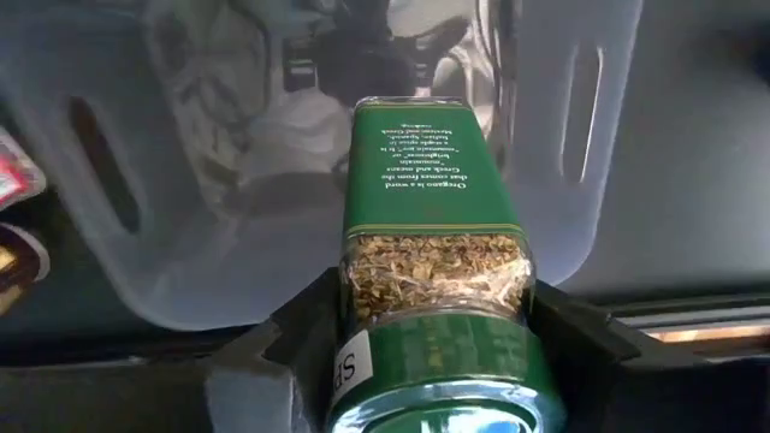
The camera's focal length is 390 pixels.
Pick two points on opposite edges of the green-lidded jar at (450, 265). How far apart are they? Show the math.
Real size: about 4.0 cm
Opposite edges: (341, 265), (532, 265)
Size in pixels = 532 - 341 = 191 px
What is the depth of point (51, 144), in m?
0.20
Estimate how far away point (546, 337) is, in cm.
8.1
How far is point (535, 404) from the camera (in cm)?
6.6
